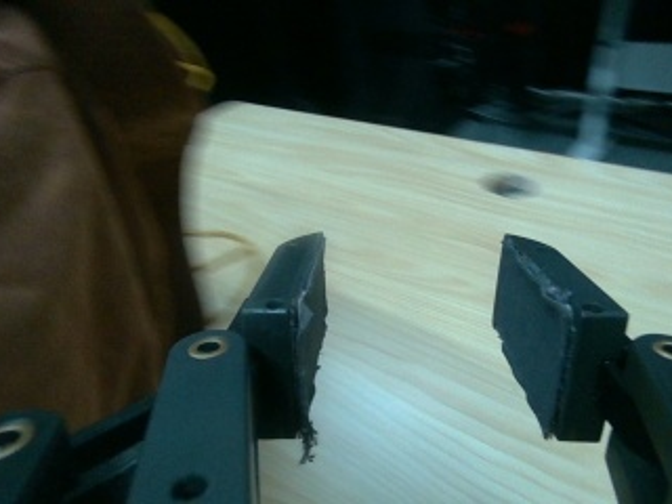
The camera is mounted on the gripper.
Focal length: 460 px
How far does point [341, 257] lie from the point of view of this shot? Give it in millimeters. Its depth is about 442 mm.
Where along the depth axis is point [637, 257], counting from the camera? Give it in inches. Approximately 14.6 in.
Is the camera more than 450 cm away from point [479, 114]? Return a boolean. false
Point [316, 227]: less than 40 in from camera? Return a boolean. true
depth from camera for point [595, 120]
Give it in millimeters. Point [595, 120] sits about 1574 mm away.
